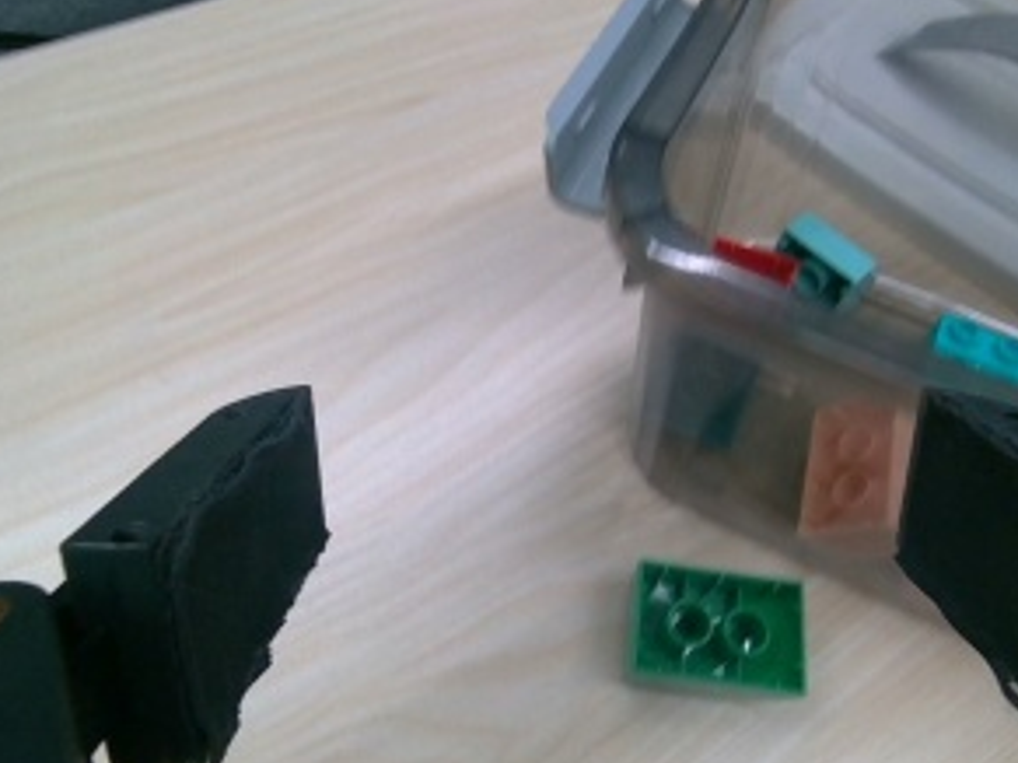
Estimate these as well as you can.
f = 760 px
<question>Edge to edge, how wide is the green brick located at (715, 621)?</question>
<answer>3.2cm</answer>
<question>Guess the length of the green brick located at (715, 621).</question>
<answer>4.9cm</answer>
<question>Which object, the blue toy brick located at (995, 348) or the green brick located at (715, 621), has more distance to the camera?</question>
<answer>The blue toy brick</answer>
